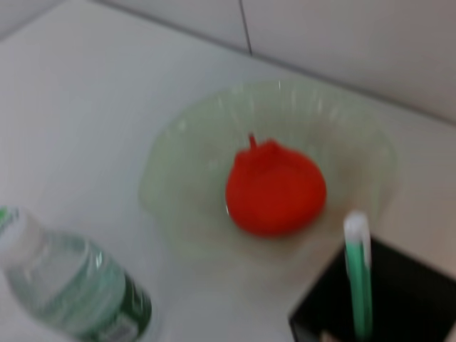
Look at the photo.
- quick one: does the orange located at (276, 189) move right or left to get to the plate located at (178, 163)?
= left
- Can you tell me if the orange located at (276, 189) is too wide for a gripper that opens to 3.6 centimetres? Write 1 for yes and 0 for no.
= 1
